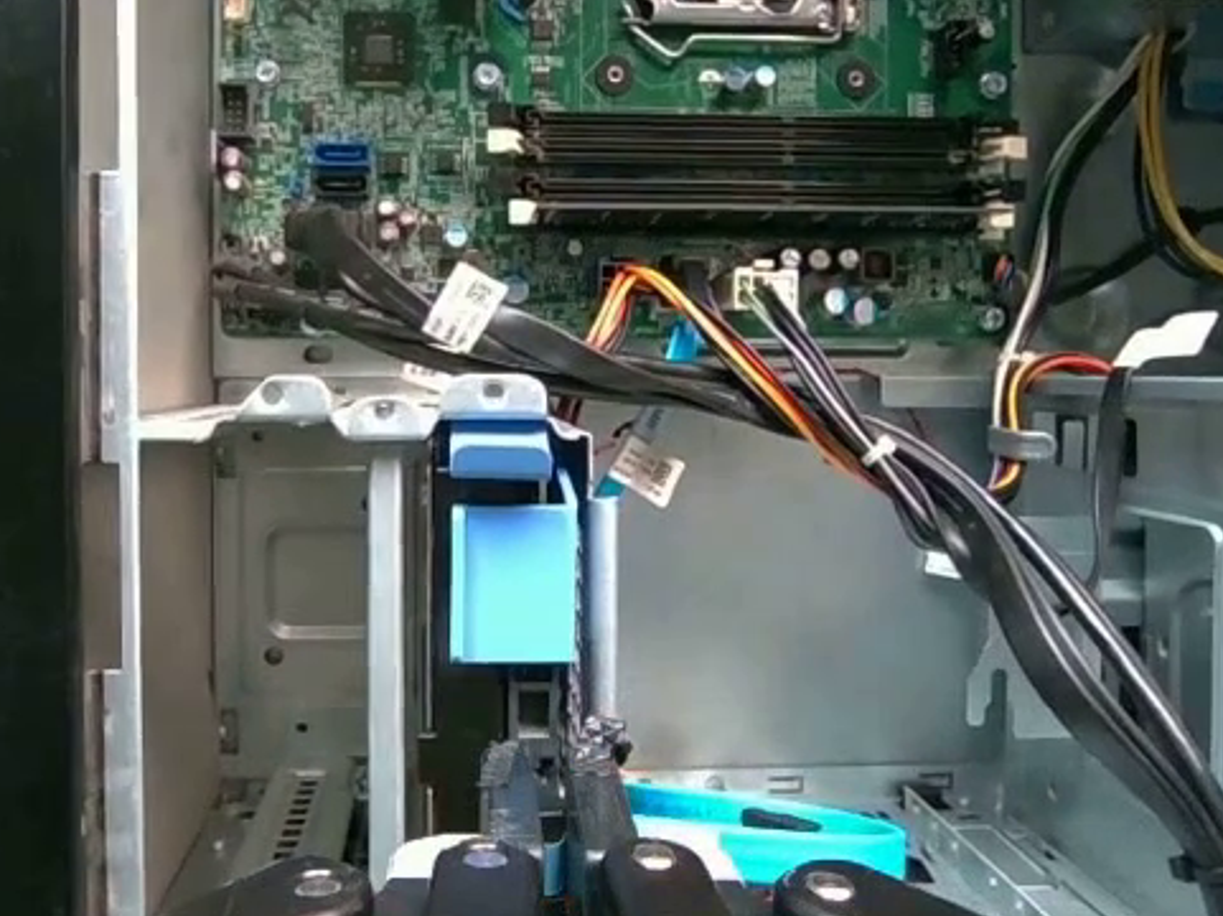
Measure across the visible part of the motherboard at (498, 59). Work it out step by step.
Physical span ≈ 24.4 cm
Opposite edges: (219, 59), (1013, 59)
Span in the image = 1013 − 219 = 794 px
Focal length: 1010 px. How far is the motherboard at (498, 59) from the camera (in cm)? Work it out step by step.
Distance from the camera = focal length × physical span / span in the image = 1010 × 24.4 / 794 = 31.0 cm
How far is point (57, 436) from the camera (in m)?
0.145
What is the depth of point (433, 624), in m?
0.169
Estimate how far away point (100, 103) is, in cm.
15.0
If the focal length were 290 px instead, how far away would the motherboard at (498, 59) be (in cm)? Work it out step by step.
Distance from the camera = focal length × physical span / span in the image = 290 × 24.4 / 794 = 8.9 cm
